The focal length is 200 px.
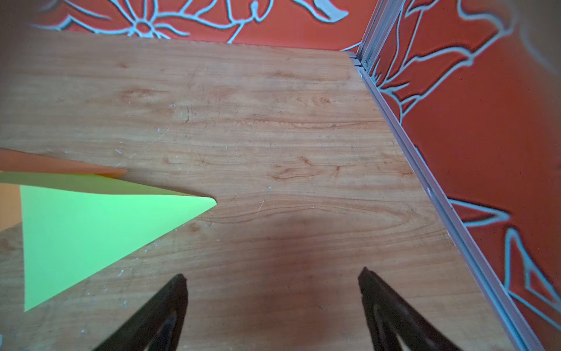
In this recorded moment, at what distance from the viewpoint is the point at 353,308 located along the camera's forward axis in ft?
0.53

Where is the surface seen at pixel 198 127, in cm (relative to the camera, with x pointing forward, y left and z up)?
(25.1, 9.7, 5.2)

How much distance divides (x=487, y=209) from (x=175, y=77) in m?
0.47

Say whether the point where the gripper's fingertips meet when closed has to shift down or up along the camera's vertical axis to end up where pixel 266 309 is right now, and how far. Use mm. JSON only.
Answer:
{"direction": "down", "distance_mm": 50}

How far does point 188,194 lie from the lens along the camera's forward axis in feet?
0.66

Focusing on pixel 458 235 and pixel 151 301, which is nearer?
pixel 151 301

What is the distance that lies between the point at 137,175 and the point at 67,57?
0.26m

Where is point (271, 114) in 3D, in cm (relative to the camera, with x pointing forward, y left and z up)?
(28.1, 0.4, 7.6)

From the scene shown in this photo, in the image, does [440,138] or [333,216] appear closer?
[333,216]

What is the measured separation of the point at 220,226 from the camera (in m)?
0.19

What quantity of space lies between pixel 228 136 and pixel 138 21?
32.7 cm

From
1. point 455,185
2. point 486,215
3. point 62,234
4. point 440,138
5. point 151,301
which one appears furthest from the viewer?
point 440,138

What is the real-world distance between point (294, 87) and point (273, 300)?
0.28 m

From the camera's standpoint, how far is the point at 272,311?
155mm

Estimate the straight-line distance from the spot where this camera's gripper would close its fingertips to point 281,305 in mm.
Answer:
80

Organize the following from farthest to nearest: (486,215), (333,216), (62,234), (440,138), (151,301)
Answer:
(440,138) > (486,215) > (333,216) > (62,234) > (151,301)

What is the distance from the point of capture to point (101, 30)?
0.38 meters

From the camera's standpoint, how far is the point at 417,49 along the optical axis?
0.35 metres

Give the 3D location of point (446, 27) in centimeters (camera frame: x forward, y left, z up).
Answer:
(30.6, -26.8, 20.9)

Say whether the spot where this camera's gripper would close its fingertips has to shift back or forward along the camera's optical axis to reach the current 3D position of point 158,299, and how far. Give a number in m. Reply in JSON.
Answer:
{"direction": "back", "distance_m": 0.019}

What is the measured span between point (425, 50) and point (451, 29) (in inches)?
1.63

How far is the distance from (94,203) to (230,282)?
11.3 cm

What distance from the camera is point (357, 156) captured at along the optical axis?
0.845 ft

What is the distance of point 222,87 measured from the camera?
304mm

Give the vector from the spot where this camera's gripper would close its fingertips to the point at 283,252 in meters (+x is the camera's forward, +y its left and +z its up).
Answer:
(0.085, -0.008, -0.019)

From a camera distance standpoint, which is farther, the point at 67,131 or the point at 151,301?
the point at 67,131

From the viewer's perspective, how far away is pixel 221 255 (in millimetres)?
173
